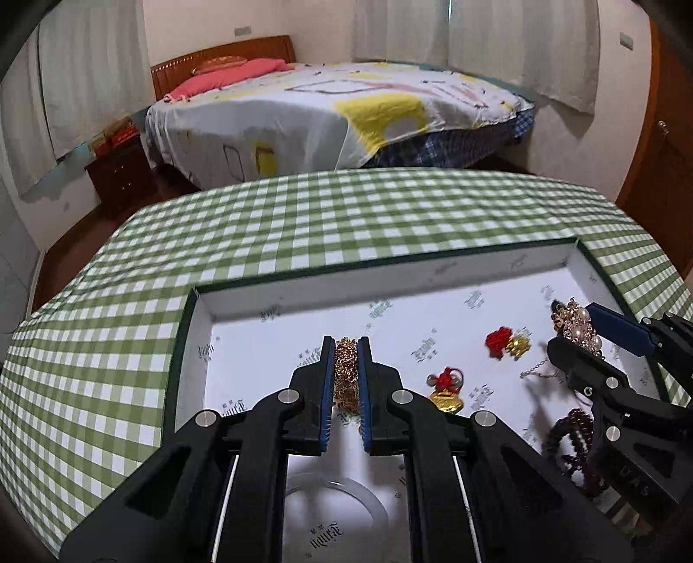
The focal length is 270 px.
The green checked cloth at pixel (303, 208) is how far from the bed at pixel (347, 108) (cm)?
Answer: Roughly 18.8cm.
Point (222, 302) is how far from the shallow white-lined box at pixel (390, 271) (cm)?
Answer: Roughly 11.7cm.
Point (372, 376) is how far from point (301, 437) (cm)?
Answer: Roughly 3.5cm.
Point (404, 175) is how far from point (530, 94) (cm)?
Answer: Roughly 141.4cm.
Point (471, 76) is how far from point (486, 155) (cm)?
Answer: Roughly 78.8cm.
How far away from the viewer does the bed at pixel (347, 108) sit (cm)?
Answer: Roughly 34.8cm.
